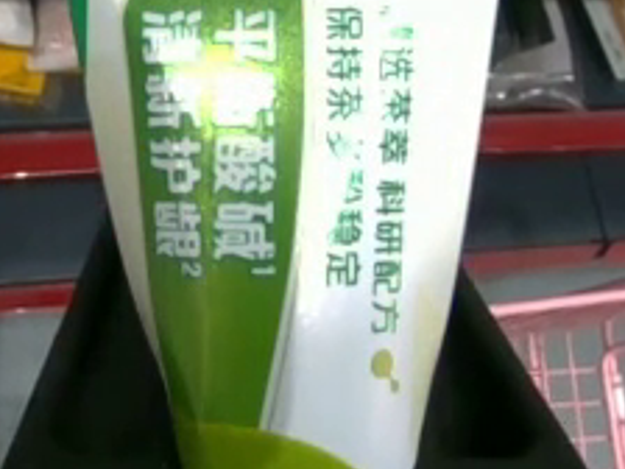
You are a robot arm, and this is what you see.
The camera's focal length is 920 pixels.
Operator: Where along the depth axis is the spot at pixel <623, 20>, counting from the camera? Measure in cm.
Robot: Looks like 85.3 cm.
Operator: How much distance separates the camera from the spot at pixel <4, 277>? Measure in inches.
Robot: I'd estimate 40.1 in.
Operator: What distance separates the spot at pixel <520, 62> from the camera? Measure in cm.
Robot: Its depth is about 79.8 cm.
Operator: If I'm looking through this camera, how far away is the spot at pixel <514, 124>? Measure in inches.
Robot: It's about 32.3 in away.
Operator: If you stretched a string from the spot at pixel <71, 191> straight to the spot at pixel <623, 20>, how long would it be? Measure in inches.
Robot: Estimated: 24.2 in.
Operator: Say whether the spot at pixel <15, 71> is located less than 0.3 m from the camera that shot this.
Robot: no
